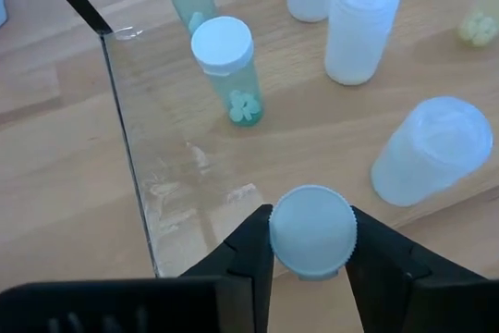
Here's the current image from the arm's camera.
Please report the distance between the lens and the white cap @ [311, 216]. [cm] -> about 8.8 cm
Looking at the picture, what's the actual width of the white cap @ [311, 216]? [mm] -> about 26 mm
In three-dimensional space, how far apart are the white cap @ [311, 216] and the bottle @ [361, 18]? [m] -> about 0.104 m
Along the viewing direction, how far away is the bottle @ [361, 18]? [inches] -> about 5.5 in
